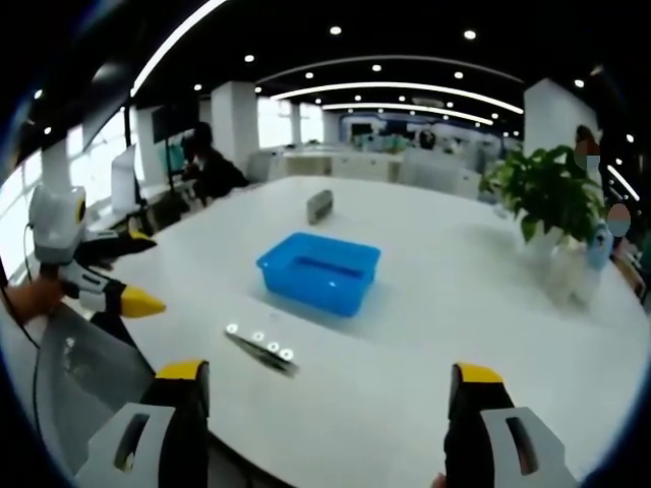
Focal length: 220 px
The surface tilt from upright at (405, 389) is 90°.
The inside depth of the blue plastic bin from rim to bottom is 5.1 cm.
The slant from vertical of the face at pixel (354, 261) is 9°.
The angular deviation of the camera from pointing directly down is 62°.
